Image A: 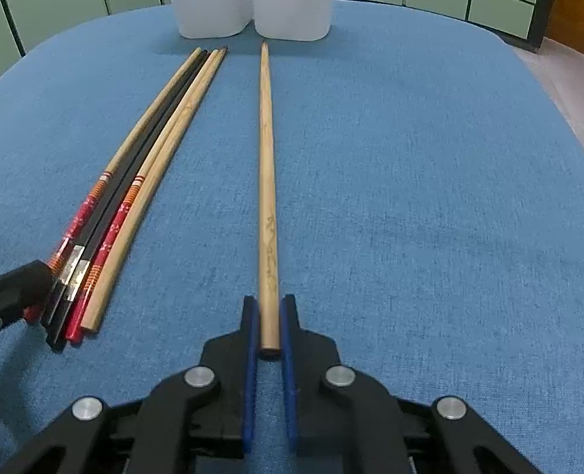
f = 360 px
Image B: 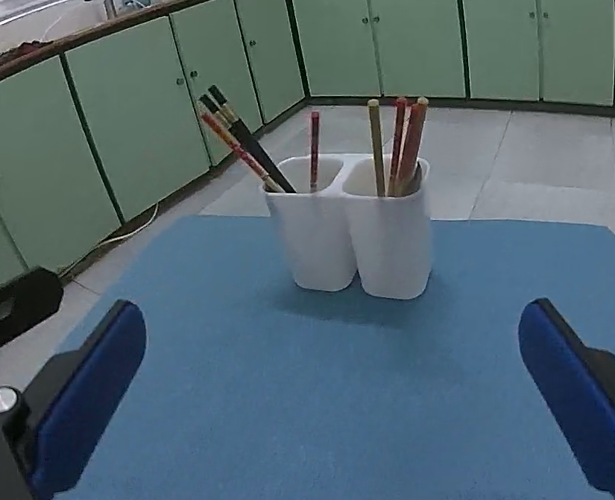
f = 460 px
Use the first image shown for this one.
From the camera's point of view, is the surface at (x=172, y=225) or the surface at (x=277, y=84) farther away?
The surface at (x=277, y=84)
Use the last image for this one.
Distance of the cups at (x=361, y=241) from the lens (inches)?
16.2 in
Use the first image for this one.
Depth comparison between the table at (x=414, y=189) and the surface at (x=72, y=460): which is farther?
The table at (x=414, y=189)
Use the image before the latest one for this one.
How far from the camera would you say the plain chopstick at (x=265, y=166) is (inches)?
6.7 in
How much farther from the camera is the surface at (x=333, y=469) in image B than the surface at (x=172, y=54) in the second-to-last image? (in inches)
1.8 in
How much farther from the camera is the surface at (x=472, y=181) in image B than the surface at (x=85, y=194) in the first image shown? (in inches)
53.7 in
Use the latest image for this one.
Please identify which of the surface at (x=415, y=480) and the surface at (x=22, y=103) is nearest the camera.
The surface at (x=415, y=480)
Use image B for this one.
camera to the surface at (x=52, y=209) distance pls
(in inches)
54.6 in
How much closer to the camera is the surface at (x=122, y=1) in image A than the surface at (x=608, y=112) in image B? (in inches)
13.7 in
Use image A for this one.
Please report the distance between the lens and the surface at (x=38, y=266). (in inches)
4.8 in
